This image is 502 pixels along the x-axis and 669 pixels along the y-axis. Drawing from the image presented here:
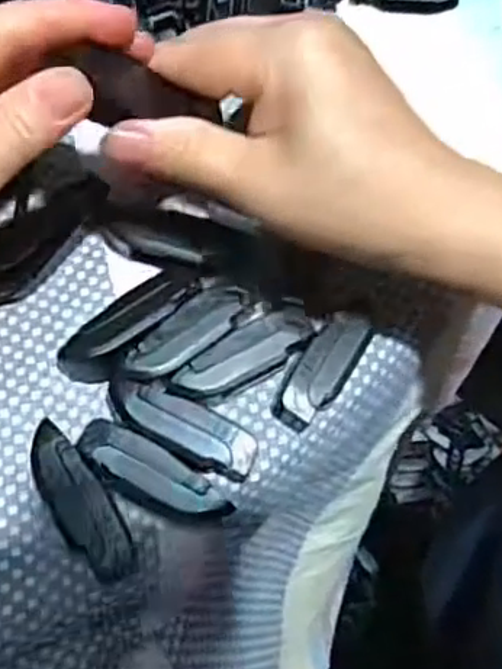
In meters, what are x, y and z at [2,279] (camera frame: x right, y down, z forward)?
(-0.094, -0.021, 0.313)

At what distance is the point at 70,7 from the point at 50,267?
111 millimetres

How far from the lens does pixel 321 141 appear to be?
0.771 ft

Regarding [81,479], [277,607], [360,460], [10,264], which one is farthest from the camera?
[277,607]

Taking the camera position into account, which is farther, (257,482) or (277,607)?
(277,607)

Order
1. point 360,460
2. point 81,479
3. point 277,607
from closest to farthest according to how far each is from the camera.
point 81,479, point 360,460, point 277,607

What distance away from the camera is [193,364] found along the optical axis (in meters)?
0.291

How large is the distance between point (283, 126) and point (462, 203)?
0.191ft

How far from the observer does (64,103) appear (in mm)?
228

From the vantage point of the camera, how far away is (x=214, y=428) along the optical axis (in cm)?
28.1

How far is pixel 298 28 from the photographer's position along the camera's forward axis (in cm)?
23.4

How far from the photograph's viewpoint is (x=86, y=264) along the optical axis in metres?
0.316

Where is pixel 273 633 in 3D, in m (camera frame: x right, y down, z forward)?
(0.011, 0.152, 0.444)

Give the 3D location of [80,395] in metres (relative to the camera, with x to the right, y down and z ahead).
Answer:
(-0.061, 0.021, 0.300)

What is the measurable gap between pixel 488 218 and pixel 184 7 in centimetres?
16.3

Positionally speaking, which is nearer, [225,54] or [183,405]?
[225,54]

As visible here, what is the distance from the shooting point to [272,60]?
0.232 metres

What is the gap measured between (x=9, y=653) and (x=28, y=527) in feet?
0.173

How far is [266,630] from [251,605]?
0.029 m

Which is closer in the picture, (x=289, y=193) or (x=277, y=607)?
(x=289, y=193)

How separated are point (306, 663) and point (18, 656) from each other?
28.1 centimetres

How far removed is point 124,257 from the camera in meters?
0.319

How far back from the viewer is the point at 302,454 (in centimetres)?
30.3
